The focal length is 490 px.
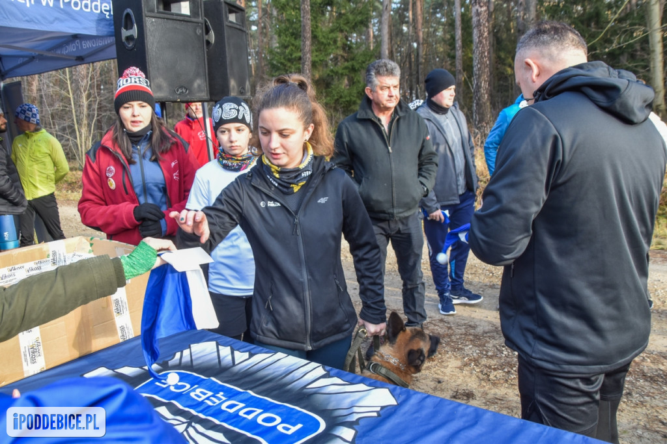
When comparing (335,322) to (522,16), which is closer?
(335,322)

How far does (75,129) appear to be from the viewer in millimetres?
18969

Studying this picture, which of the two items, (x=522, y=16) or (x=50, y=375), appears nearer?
(x=50, y=375)

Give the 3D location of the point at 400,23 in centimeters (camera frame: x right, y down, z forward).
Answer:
(469, -1380, 3391)

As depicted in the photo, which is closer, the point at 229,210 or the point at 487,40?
the point at 229,210

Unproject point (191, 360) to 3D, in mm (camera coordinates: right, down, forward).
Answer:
(-627, 616, 2158)

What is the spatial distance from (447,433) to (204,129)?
4.71m

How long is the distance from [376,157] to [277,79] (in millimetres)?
1002

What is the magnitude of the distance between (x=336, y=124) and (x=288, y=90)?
17.8m

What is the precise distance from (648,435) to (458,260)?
91.3 inches

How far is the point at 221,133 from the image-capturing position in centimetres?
304

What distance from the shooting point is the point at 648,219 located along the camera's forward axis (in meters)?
1.79

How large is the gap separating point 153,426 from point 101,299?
1.58 metres

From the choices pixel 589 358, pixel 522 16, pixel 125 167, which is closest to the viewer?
pixel 589 358

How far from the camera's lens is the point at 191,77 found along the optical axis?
4488 mm

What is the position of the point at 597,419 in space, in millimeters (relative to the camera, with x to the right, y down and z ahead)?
(1013, 758, 1869)

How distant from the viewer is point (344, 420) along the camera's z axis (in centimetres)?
162

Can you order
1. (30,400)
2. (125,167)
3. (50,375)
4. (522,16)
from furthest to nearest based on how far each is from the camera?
1. (522,16)
2. (125,167)
3. (50,375)
4. (30,400)

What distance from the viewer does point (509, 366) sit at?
3.60 meters

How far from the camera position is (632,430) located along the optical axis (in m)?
2.76

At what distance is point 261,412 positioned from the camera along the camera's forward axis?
171 centimetres

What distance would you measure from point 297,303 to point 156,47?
123 inches

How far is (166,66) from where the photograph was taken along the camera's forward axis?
4270 millimetres
